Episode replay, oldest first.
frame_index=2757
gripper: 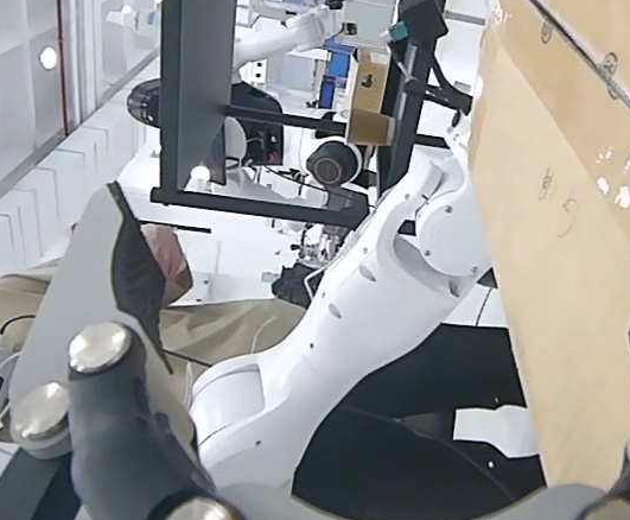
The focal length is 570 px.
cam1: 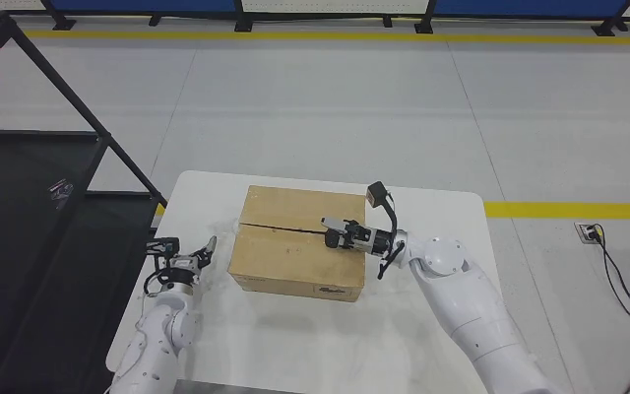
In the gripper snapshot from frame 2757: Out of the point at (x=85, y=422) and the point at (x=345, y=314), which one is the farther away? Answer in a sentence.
The point at (x=345, y=314) is further.
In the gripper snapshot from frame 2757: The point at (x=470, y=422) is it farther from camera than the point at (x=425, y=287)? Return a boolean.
true
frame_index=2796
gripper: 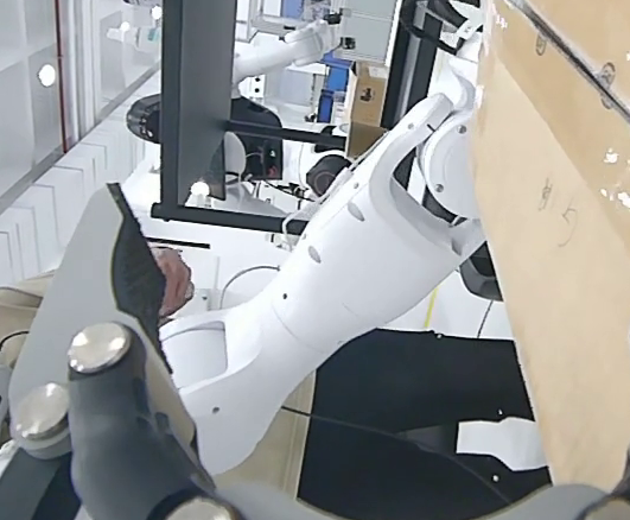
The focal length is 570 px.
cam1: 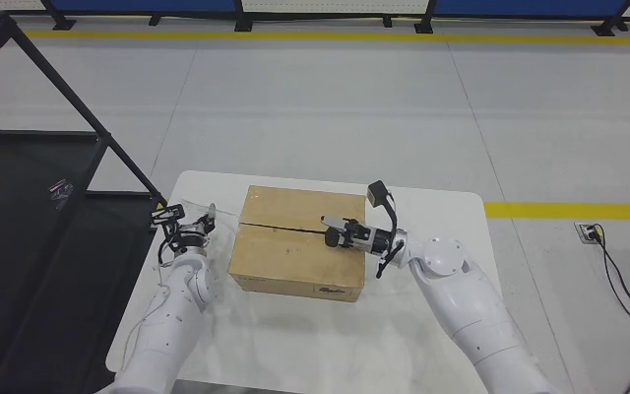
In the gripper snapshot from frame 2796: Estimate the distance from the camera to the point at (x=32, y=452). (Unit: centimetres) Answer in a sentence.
It's 8.9 centimeters away.
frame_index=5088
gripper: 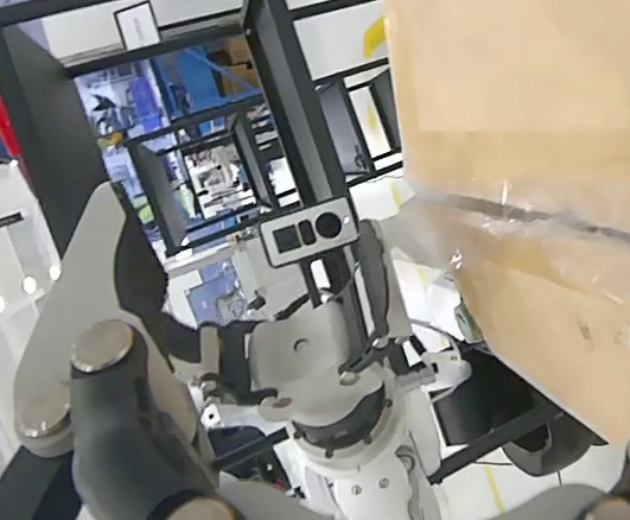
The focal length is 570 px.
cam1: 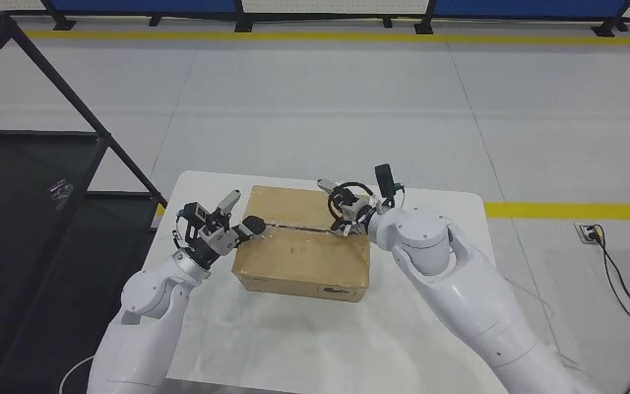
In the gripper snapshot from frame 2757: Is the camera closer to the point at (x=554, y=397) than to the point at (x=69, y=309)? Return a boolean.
false
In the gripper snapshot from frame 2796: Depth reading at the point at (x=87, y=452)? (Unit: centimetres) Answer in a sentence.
It's roughly 7.9 centimeters from the lens.
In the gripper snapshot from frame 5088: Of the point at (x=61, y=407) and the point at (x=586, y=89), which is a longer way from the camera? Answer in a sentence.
The point at (x=586, y=89) lies farther out.
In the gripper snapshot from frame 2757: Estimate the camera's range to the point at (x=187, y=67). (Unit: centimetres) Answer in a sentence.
That's 77.7 centimeters.
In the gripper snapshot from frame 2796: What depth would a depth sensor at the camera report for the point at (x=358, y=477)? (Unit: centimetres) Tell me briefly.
About 91.7 centimeters.
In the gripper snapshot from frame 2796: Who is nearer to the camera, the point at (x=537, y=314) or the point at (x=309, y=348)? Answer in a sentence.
The point at (x=537, y=314) is nearer the lens.
